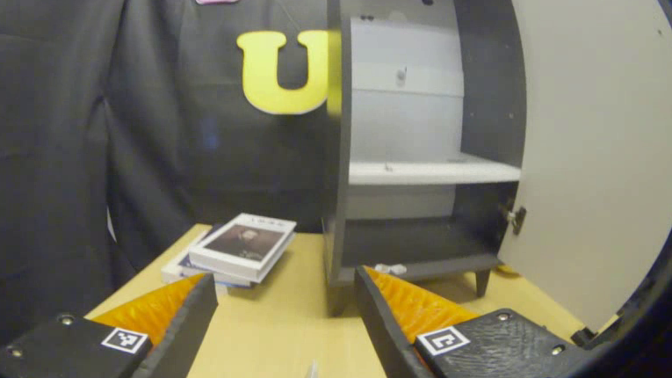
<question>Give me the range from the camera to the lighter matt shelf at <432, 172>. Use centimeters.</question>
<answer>47.7 centimeters.</answer>
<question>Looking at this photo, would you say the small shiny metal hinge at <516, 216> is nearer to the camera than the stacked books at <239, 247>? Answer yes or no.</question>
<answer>Yes.</answer>
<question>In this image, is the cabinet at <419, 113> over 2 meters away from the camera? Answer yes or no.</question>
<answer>No.</answer>
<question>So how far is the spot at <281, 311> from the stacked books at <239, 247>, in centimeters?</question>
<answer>19.2 centimeters.</answer>
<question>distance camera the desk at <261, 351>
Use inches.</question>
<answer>16.9 inches.</answer>
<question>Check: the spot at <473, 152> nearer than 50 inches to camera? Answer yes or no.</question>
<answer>Yes.</answer>
